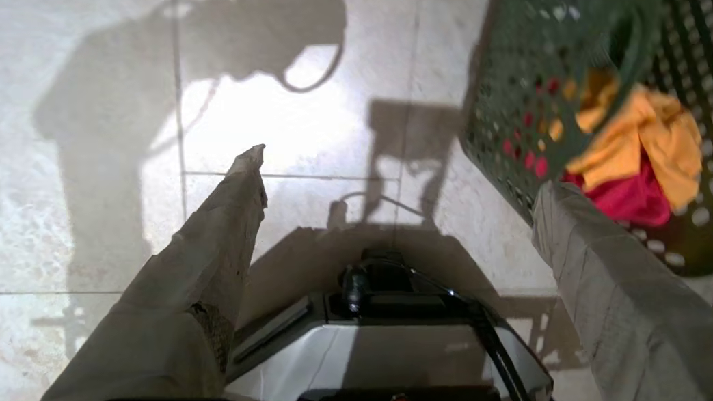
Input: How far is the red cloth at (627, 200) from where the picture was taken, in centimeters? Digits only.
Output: 56.5
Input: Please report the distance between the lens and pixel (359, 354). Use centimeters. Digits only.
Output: 54.5
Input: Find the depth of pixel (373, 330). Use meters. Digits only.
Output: 0.538
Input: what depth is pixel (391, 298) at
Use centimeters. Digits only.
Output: 57.3
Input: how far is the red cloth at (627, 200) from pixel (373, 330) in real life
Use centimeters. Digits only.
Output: 36.5
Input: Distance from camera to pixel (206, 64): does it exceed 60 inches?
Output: No
